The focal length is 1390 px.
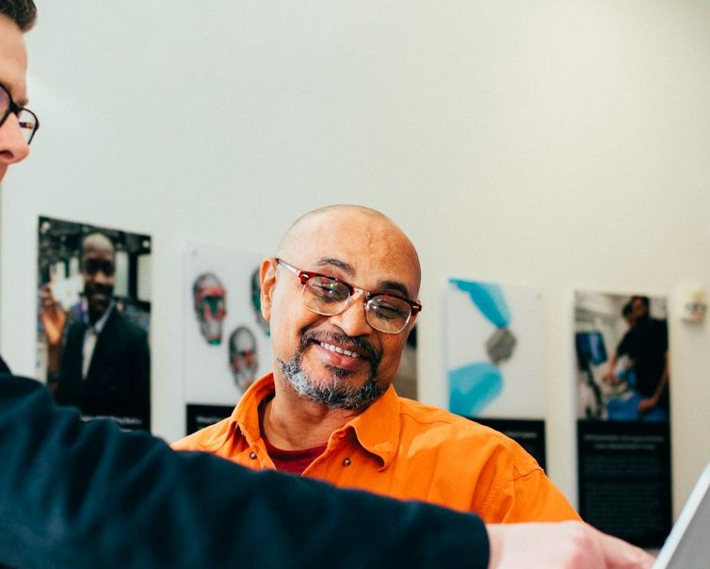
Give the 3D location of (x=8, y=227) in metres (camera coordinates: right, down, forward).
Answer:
(-1.05, -0.18, 4.15)

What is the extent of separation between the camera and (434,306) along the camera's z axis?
5.70 m

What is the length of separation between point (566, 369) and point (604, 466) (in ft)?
1.53

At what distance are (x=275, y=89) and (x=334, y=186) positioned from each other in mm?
440

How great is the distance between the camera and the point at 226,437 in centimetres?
247

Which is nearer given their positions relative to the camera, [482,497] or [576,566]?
[576,566]

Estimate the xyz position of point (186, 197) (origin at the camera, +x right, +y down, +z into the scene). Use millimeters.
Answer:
(-576, -299, 4762)

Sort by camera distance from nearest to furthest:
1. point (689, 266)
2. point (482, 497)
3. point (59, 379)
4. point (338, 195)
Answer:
point (482, 497) < point (59, 379) < point (338, 195) < point (689, 266)

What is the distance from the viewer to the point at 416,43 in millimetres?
5782

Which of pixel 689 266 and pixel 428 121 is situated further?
pixel 689 266

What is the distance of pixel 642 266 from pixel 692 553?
18.6ft

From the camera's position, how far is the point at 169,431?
179 inches

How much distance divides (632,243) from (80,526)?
18.8ft

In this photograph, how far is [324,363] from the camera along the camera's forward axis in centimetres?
240

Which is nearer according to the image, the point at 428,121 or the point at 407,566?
the point at 407,566

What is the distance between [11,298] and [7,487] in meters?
3.18

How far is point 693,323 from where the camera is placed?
6.81 m

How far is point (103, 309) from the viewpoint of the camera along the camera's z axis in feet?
14.4

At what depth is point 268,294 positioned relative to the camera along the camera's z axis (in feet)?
8.57

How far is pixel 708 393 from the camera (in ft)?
22.4

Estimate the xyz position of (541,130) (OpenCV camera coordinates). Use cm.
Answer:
(81, -67, 629)

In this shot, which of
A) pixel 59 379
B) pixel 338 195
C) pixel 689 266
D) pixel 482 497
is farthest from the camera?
pixel 689 266

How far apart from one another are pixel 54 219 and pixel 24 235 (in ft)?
0.41
